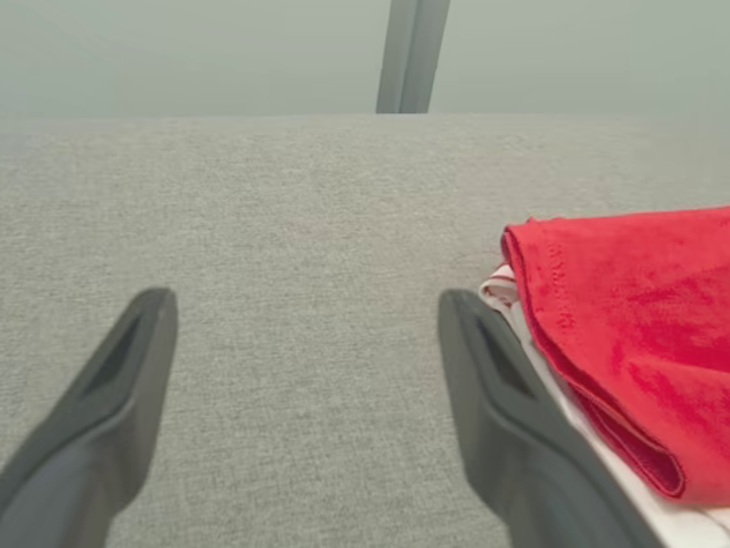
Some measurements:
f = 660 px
### The surface at (35, 78) — depth? Reply in plain English.
Measured from the camera, the surface at (35, 78) is 0.675 meters away.

### Please tell me the depth of the surface at (421, 204) as seen from the camera. Reply in plain English.
In camera coordinates, the surface at (421, 204) has a depth of 0.358 meters.

### depth of the surface at (530, 397)
Reply in plain English.
The surface at (530, 397) has a depth from the camera of 0.087 meters.

### Judge whether the surface at (379, 432) lies more than 0.09 meters away from the camera. (Y/N)
Y.

### Give me the range from the camera to the surface at (535, 483). Reply in plain English.
The camera depth at the surface at (535, 483) is 0.077 meters.

